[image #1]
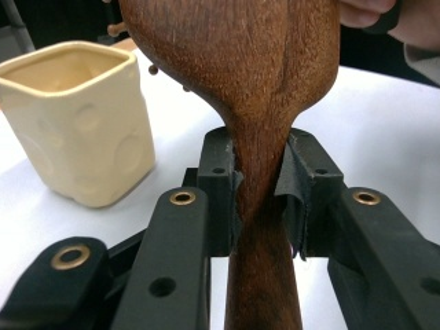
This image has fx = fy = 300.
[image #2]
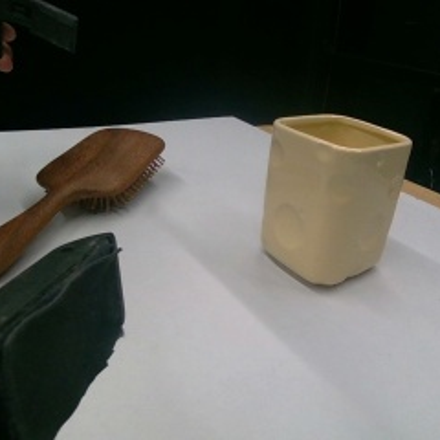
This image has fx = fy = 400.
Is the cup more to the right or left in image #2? right
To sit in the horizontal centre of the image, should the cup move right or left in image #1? right
